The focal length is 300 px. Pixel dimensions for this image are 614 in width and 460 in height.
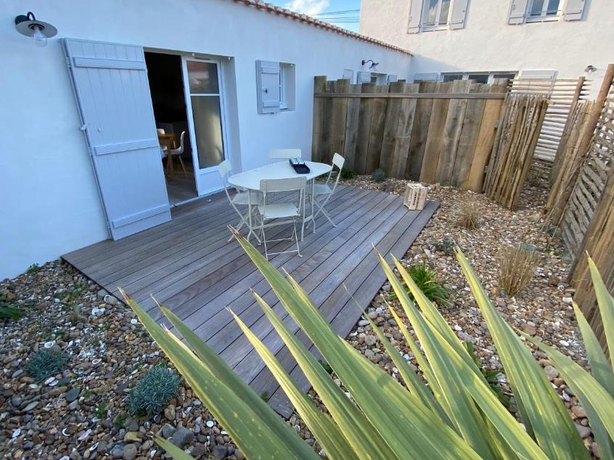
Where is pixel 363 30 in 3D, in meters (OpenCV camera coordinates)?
(2.08, -7.52, 10.91)

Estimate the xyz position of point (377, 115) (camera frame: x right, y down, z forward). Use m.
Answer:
(1.29, -2.15, 5.54)

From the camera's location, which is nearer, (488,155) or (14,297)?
(14,297)

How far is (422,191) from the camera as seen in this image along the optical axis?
425cm

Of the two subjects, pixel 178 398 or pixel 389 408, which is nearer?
pixel 389 408

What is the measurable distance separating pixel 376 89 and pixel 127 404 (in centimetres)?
565

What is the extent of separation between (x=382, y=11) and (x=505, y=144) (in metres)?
8.55

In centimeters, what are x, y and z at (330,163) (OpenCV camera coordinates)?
(49, -145, 641)

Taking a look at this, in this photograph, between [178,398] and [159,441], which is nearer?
[159,441]

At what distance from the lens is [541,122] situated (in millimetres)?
3990

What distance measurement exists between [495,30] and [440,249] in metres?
9.11

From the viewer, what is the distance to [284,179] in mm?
2669

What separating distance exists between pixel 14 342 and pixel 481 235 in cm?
450

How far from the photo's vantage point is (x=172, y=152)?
17.3ft

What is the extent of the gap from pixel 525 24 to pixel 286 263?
1035cm

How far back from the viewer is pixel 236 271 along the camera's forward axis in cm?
286

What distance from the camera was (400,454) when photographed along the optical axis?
0.51 metres

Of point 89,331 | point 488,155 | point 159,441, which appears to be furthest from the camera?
point 488,155

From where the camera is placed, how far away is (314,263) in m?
3.04

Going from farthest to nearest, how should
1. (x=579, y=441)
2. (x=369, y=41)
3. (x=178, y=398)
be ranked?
(x=369, y=41) > (x=178, y=398) > (x=579, y=441)

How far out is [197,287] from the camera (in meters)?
2.62

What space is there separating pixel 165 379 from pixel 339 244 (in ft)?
7.15

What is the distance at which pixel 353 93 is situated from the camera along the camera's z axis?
18.4 ft
